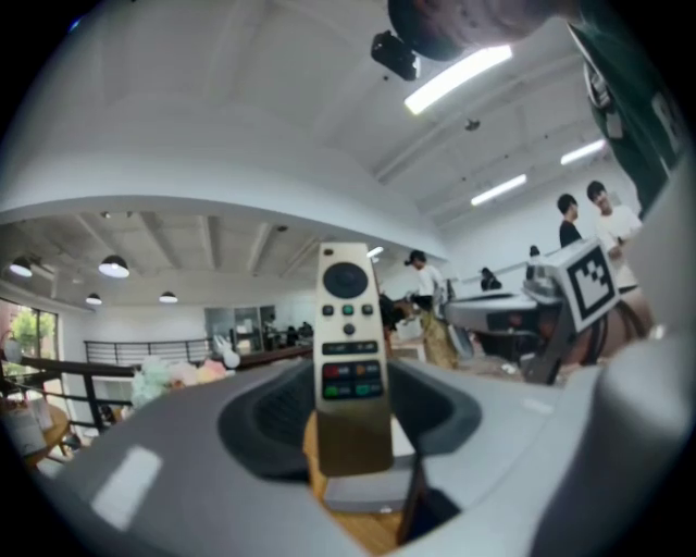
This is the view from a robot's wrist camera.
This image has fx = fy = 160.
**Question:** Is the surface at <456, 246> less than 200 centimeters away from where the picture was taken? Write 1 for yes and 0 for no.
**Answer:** 0

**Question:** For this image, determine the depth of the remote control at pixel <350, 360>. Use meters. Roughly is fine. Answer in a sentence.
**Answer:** The camera is separated from the remote control at pixel <350, 360> by 0.09 meters.

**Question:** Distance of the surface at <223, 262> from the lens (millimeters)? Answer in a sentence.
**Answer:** Along the camera's viewing axis, the surface at <223, 262> is 4756 millimeters out.

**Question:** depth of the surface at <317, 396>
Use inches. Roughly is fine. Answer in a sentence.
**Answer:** The depth of the surface at <317, 396> is 3 inches.

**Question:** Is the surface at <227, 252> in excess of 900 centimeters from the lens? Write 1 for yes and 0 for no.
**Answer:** 0

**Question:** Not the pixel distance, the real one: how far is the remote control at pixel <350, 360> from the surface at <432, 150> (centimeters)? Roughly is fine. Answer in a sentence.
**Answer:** Measured in 3D, the distance from the remote control at pixel <350, 360> to the surface at <432, 150> is 315 centimeters.

